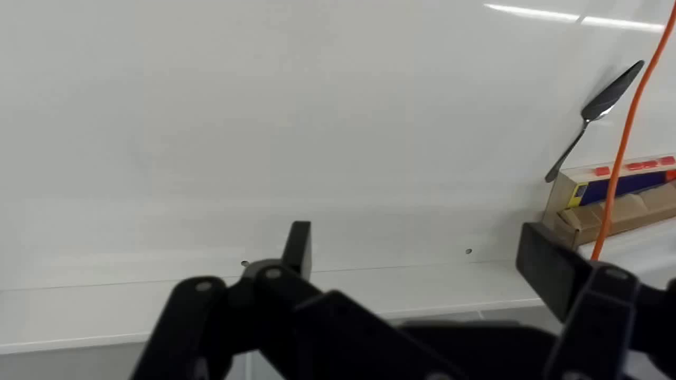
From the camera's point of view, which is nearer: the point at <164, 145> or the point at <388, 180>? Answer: point at <164, 145>
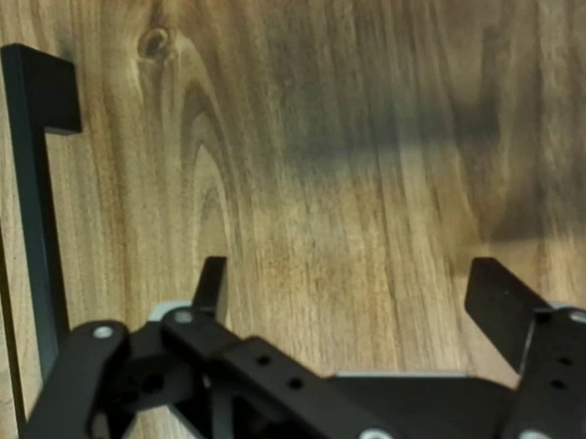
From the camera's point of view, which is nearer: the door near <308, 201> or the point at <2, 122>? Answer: door near <308, 201>
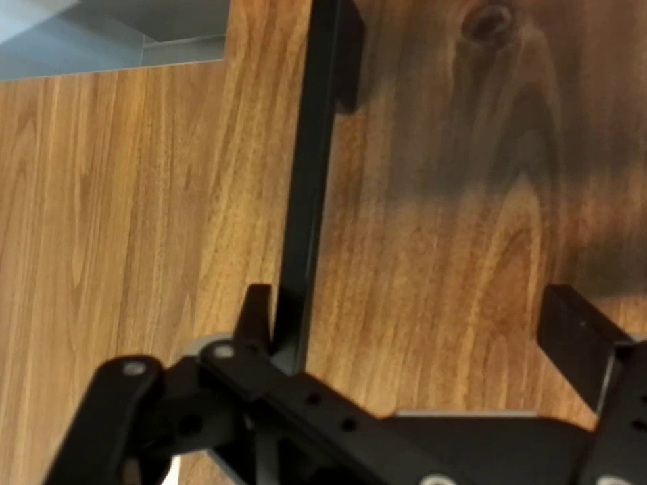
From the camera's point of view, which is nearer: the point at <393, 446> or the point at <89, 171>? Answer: point at <393, 446>
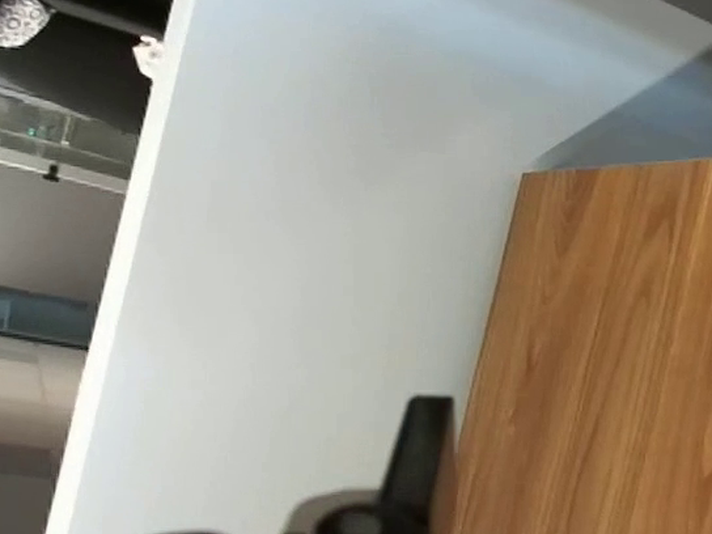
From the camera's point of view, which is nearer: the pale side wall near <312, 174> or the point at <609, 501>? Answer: point at <609, 501>
